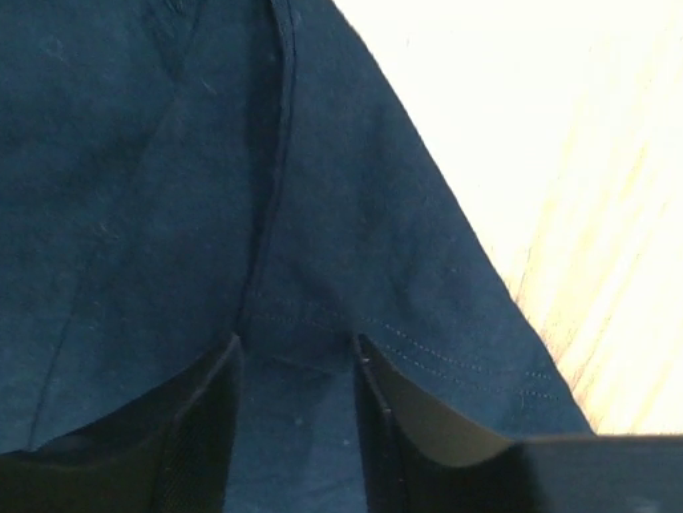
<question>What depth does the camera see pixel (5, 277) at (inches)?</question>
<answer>5.2in.</answer>
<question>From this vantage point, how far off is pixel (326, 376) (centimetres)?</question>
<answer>16.6cm.</answer>
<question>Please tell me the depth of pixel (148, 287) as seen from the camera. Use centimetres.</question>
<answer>14.2cm.</answer>
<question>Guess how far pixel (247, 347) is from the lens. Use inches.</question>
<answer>6.1in.</answer>
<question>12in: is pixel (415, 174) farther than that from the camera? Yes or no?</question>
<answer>No.</answer>
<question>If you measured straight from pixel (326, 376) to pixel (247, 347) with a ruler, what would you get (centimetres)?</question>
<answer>2.8cm.</answer>
